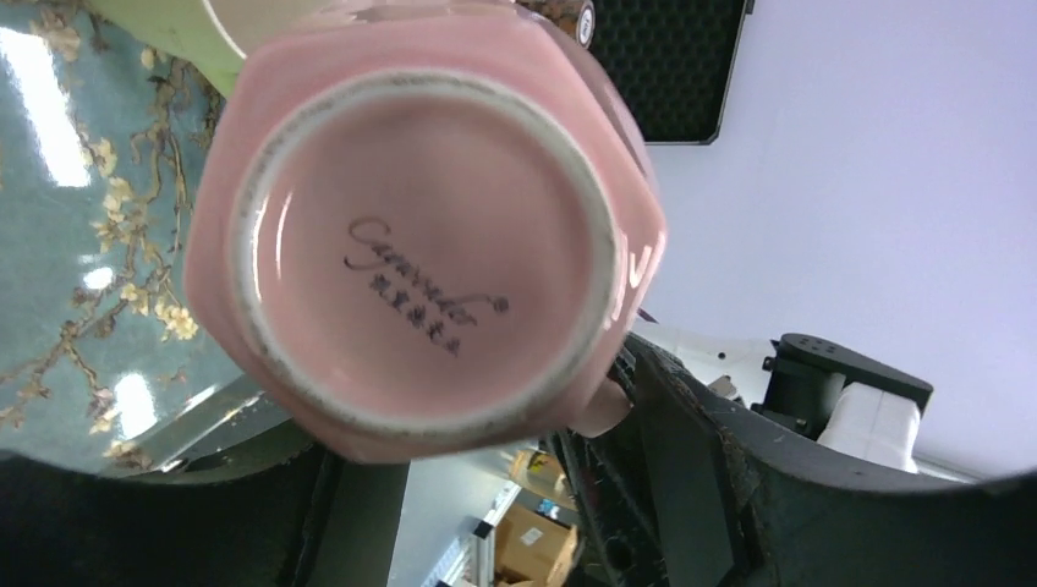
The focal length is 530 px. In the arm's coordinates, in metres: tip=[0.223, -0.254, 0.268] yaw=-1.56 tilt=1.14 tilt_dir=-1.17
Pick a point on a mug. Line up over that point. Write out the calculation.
Mug: at (355, 251)
Spot straight below the gripper: (54, 219)
Error right in the picture ~ -0.061 m, after correcting for the viewing angle (in raw pixels, the point is right of the landing spot)
Error up in the picture ~ 0.061 m, after correcting for the viewing angle (in raw pixels, the point is below the landing spot)
Picture right, in the arm's axes = (cos(yaw), sin(yaw)) = (cos(-1.56), sin(-1.56)) = (0.011, -1.000)
Picture up, in the arm's axes = (-sin(yaw), cos(yaw)) = (1.000, 0.011)
Move = error right * picture right + error up * picture up = -0.061 * (0.011, -1.000) + 0.061 * (1.000, 0.011) = (0.060, 0.062) m
New position = tip + move = (0.223, -0.254) + (0.060, 0.062) = (0.283, -0.192) m
Length of the move = sqrt(0.060**2 + 0.062**2) = 0.086 m
Lined up to begin with (within 0.02 m)? 0.086 >= 0.02, so no
